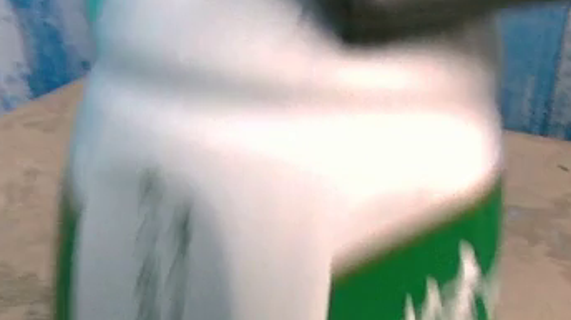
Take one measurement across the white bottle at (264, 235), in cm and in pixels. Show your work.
Physical size ~ 5.1 cm
Edges: (64, 224), (496, 249)
Size in pixels = sqrt((496 - 64)**2 + (249 - 224)**2) = 433 px
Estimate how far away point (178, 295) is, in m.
0.069
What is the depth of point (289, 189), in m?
0.061
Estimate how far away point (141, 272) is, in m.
0.071
